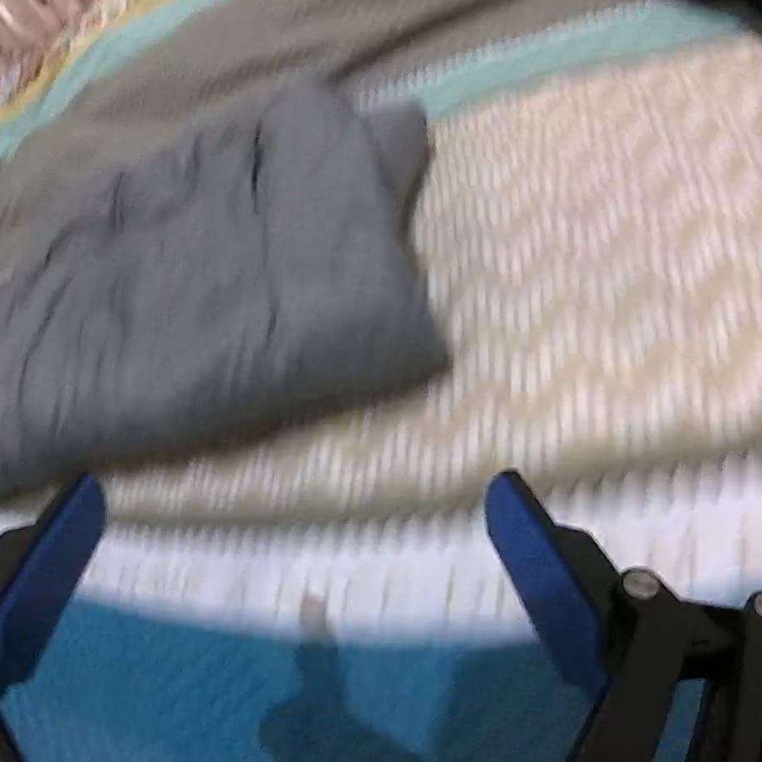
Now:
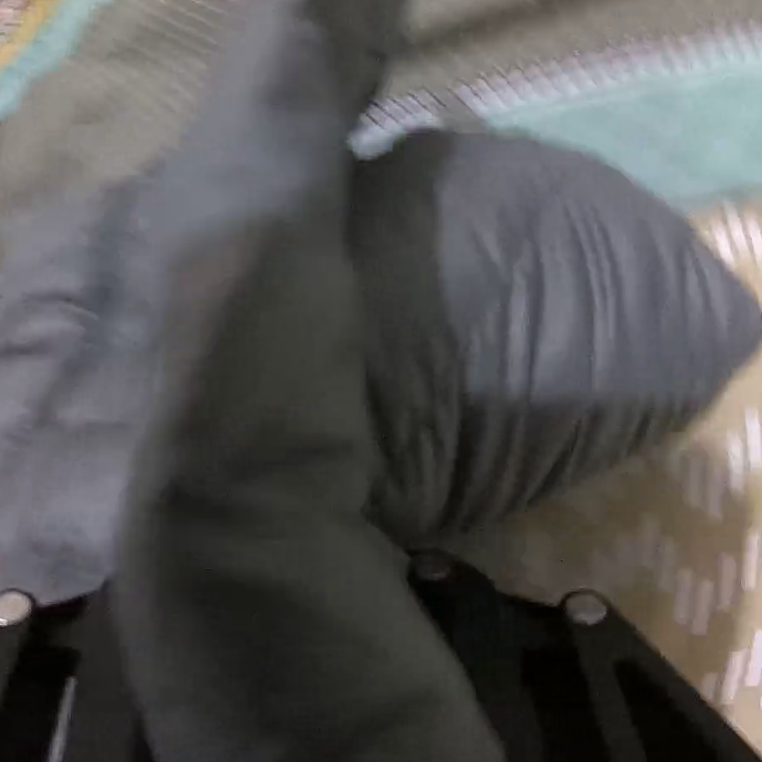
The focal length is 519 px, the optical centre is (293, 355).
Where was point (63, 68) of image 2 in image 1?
[56, 126]
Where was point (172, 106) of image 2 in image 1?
[132, 147]
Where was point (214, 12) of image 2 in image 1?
[162, 91]
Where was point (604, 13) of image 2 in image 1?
[368, 74]
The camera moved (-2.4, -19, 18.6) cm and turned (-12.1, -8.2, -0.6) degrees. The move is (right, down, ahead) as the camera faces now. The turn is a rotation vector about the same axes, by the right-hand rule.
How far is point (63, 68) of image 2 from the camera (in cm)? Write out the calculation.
In image 1: (56, 126)
Lens distortion: too large to triangulate
Depth by eye ~ 43.8 cm
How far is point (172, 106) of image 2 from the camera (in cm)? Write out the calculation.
In image 1: (132, 147)
Lens distortion: too large to triangulate
Depth by eye ~ 35.1 cm
